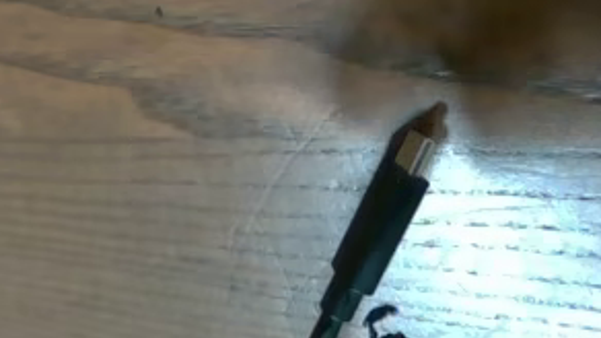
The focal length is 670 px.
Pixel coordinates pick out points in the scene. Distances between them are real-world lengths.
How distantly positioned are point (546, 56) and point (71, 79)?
0.094m

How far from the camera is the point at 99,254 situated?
0.162m

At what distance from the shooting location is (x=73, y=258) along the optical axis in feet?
0.549

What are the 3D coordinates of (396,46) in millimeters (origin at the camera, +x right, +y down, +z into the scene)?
(16, -20, 112)

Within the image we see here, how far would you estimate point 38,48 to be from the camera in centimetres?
14.0

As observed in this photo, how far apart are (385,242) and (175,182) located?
0.048 m

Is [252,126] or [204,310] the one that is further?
[204,310]

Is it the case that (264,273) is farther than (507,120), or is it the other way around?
(264,273)

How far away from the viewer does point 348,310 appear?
131 millimetres

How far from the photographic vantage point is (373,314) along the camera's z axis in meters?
0.139

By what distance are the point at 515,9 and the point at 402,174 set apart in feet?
0.108

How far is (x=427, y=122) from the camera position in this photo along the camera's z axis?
0.382 ft

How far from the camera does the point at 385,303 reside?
13.7 cm

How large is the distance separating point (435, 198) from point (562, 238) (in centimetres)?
2.2

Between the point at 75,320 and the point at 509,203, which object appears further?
the point at 75,320

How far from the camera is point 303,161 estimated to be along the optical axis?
12.9 centimetres

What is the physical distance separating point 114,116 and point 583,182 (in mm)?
92

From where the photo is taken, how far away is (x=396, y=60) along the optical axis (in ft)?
0.372

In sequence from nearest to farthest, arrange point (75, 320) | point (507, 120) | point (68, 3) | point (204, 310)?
point (507, 120), point (68, 3), point (204, 310), point (75, 320)

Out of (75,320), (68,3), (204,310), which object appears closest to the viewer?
(68,3)

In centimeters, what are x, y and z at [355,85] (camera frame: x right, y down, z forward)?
(0.9, -1.5, 11.8)

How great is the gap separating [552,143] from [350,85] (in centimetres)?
3.4

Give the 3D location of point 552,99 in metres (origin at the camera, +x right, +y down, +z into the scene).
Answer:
(0.039, -0.011, 0.107)
